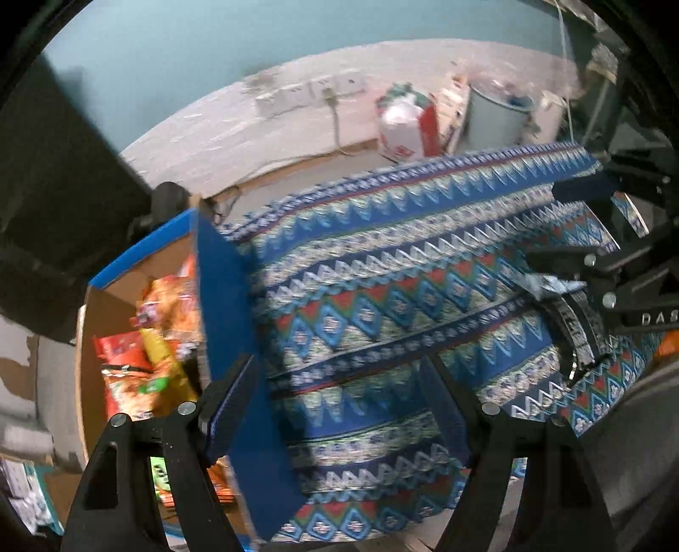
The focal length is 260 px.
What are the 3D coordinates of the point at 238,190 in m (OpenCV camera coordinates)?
(-0.382, -0.367, 0.899)

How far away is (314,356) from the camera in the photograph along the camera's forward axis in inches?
9.57

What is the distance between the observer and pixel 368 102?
27.59 inches

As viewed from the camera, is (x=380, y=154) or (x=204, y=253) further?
(x=380, y=154)

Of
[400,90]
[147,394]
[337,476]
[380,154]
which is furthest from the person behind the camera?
[380,154]

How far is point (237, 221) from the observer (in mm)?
336

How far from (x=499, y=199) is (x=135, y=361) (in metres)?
0.49

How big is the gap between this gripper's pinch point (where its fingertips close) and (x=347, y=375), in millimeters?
107

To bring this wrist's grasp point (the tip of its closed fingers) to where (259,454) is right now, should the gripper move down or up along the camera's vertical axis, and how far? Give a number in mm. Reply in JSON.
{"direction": "down", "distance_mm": 96}

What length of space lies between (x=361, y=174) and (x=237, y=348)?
0.840 ft

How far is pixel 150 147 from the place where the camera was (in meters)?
0.60

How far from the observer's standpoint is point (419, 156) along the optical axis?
690mm

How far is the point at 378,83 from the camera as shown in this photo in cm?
63.7

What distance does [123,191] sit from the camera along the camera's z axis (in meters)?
0.59

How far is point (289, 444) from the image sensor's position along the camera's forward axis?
223 mm

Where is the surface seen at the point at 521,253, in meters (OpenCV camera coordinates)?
(0.233, -0.041, 0.268)

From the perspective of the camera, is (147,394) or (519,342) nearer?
(147,394)

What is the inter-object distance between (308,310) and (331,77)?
73.5 centimetres

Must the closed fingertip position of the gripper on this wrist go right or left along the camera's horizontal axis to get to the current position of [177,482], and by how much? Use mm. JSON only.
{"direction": "left", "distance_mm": 38}

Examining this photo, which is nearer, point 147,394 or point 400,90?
point 147,394

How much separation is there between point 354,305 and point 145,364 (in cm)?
23.9

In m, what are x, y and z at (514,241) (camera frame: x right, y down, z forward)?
(0.227, -0.056, 0.275)

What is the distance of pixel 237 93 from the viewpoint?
1.864ft

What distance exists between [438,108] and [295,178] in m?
0.57

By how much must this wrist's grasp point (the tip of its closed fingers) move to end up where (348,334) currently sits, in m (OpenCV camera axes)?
(0.010, 0.011, 0.113)

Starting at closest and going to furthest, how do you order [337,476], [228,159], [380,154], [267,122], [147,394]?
[147,394] → [337,476] → [267,122] → [228,159] → [380,154]

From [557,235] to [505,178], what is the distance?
112 millimetres
